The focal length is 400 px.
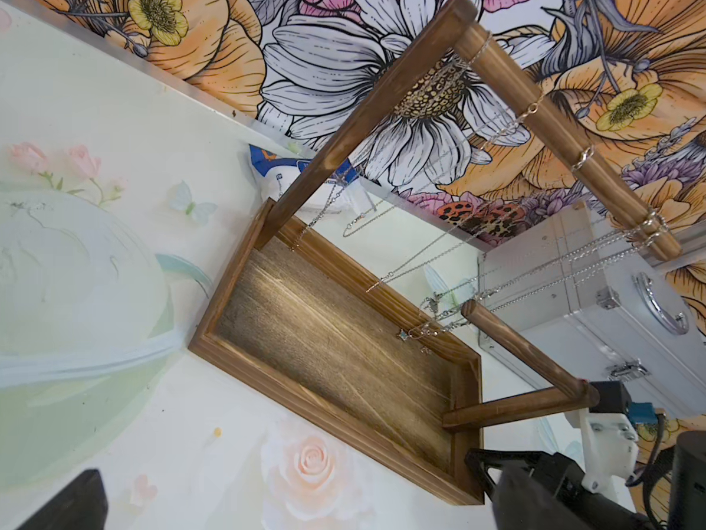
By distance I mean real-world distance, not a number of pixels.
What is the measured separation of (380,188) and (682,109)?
0.365 metres

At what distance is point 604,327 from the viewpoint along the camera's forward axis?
1.602 ft

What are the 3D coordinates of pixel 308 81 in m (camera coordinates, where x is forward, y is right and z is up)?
(0.453, -0.054, 0.196)

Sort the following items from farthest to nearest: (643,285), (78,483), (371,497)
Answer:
(643,285), (371,497), (78,483)

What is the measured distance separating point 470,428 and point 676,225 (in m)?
0.554

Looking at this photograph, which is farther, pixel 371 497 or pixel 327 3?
pixel 327 3

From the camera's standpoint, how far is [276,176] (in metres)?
0.402

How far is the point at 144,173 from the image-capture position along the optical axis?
0.339 meters

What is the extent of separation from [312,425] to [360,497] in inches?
2.77

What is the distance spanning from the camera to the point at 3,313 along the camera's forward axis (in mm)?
231

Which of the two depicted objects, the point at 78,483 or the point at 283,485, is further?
the point at 283,485

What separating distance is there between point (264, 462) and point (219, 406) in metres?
0.054

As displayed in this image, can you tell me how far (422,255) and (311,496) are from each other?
0.339 meters

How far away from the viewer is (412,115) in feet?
1.653

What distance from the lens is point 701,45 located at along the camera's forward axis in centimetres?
46.5

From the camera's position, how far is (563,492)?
324 millimetres

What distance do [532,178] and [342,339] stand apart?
0.389 metres

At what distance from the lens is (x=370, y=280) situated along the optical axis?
42.8 cm

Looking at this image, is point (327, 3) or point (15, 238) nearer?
point (15, 238)

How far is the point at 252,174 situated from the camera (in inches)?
16.69

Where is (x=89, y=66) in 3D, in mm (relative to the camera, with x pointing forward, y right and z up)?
(346, -248, 174)

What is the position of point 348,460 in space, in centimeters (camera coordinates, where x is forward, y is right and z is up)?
(35.2, -0.7, -16.1)

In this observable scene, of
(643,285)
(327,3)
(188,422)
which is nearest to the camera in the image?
(188,422)
